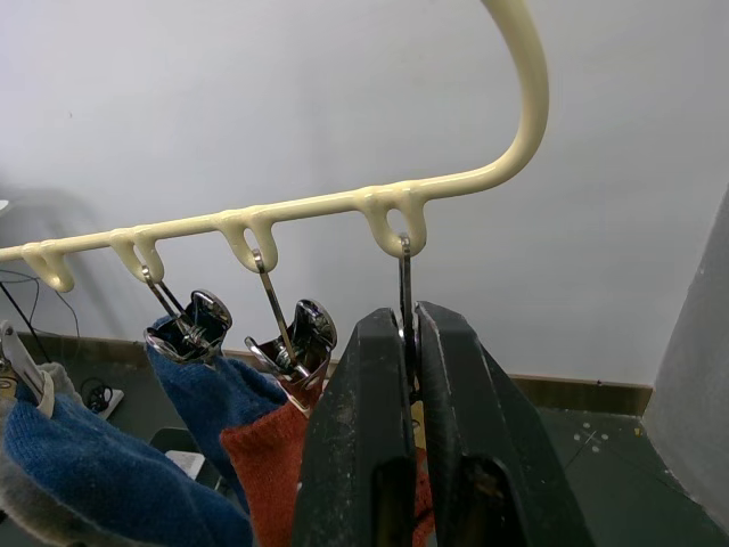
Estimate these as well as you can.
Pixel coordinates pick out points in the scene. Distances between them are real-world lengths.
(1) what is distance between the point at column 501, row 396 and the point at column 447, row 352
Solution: 1.2 centimetres
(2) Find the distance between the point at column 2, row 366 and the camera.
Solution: 19.7 centimetres
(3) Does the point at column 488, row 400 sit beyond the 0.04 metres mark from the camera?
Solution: yes
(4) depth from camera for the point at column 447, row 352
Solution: 7.7 centimetres
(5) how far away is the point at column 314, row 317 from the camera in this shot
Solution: 14.4 centimetres
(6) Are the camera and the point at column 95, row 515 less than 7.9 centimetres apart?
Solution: no
